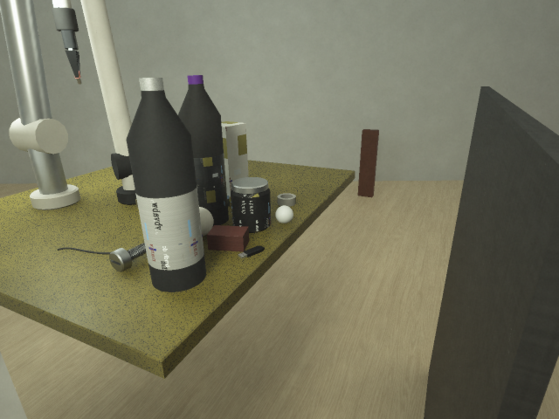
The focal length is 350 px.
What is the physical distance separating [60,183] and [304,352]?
106.6 centimetres

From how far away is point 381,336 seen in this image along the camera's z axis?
1501mm

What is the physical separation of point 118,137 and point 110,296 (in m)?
0.475

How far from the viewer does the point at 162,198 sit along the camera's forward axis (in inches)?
19.16

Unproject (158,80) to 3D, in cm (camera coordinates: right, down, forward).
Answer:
(-16.0, -17.0, 46.3)

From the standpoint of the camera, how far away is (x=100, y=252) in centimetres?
66.1

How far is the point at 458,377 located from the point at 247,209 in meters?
0.449

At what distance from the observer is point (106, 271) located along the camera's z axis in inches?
23.84

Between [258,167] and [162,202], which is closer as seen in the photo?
[162,202]

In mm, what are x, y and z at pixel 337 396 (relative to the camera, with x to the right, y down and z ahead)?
(204, 658, 1229)

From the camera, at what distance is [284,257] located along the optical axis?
2.144m

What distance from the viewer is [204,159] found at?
2.333 feet

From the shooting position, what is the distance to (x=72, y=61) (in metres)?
1.167

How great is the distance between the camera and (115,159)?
2.830 feet

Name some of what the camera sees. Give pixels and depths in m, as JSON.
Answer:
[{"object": "jar", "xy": [251, 203], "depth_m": 0.706}, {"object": "ball", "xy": [284, 214], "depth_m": 0.755}, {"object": "bottle", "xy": [206, 148], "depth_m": 0.705}]

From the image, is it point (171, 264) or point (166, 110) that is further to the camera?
point (171, 264)

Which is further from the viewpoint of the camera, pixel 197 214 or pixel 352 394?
pixel 352 394

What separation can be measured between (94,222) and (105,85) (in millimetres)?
329
